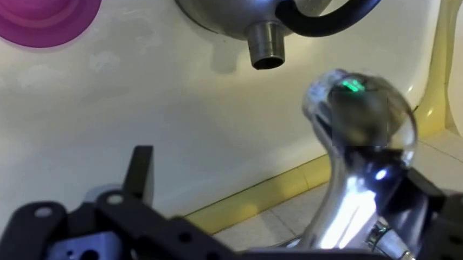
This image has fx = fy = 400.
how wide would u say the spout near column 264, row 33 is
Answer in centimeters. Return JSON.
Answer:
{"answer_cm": 3.5}
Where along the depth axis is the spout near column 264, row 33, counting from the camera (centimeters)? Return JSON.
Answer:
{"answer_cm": 39.8}
